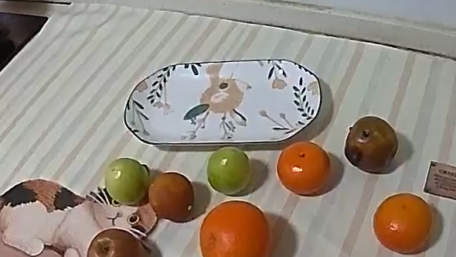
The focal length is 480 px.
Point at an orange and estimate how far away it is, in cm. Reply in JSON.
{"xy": [405, 217], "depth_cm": 48.3}
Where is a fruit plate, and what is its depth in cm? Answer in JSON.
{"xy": [250, 98], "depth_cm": 67.8}
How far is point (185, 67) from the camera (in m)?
0.714
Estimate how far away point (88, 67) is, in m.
0.790
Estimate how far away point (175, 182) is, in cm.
54.4
